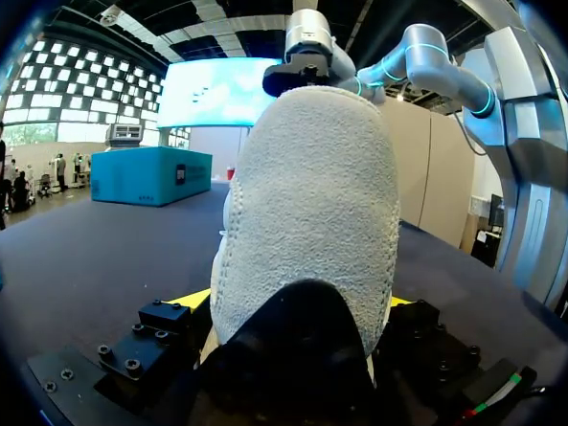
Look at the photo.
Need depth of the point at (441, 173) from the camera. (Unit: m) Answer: 1.94m or so.
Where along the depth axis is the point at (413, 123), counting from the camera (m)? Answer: The point at (413, 123) sits about 1.87m away.
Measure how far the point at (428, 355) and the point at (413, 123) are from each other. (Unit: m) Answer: Roughly 2.59m in a straight line.
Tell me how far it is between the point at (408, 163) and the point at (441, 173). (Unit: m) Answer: ~0.52m
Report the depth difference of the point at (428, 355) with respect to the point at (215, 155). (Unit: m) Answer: I'd say -2.46m.
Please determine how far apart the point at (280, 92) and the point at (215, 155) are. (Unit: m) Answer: ~2.42m
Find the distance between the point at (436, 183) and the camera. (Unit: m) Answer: It's about 1.98m away.
